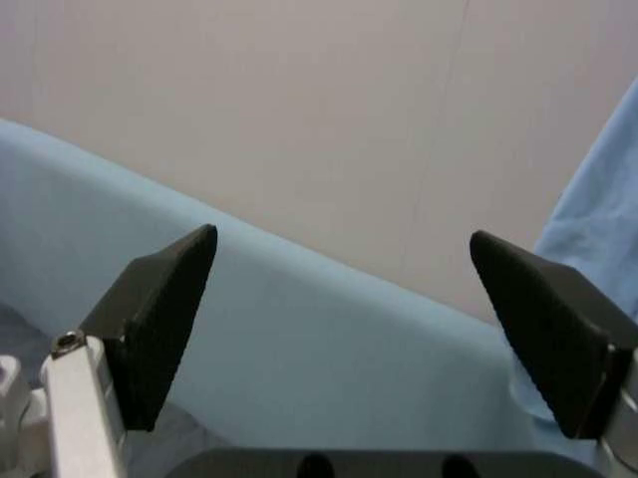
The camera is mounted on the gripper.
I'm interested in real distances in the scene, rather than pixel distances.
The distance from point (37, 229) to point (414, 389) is 101.4 cm.
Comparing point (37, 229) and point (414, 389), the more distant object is point (37, 229).
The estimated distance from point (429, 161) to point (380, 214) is 14.6 cm.
